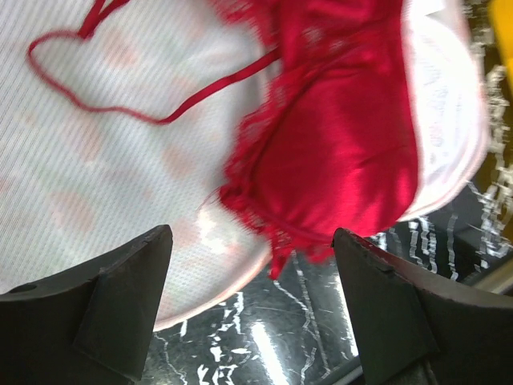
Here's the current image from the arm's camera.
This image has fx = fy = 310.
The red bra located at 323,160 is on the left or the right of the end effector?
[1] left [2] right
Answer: 2
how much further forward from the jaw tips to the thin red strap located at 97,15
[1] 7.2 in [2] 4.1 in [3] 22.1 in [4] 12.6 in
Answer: 2
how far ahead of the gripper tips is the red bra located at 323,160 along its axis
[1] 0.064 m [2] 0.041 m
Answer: 1
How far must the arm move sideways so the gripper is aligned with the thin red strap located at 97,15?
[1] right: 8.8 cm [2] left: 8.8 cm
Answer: 2
